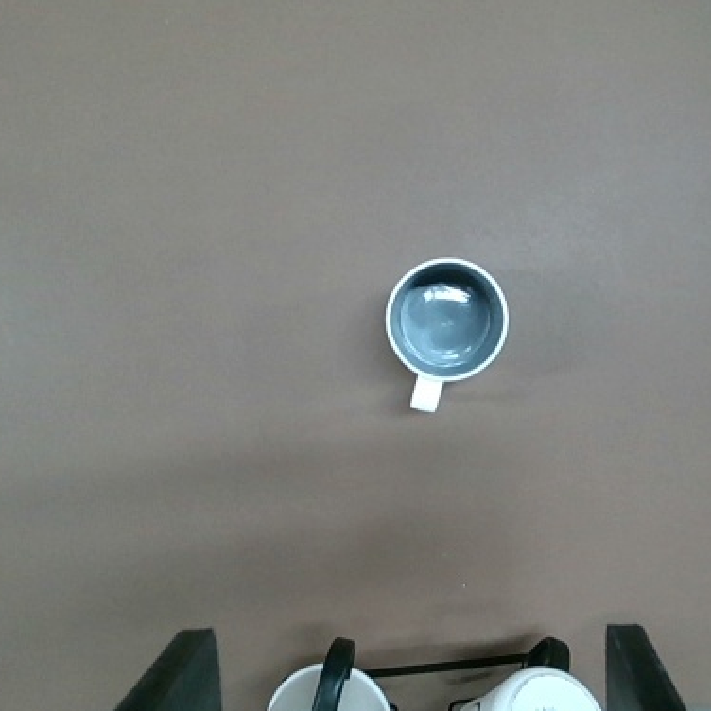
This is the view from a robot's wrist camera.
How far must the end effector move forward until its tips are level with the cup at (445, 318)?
~37.5 centimeters

